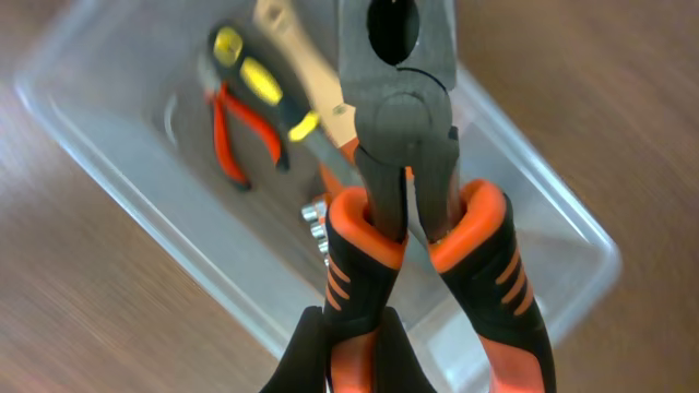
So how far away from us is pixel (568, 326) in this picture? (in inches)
12.4 inches
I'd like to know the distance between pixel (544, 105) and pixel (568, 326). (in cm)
19.8 centimeters
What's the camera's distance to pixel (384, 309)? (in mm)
89 millimeters
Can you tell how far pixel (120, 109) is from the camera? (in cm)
29.1 centimeters
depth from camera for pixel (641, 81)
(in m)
0.305 meters
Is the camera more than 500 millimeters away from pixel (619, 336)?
no
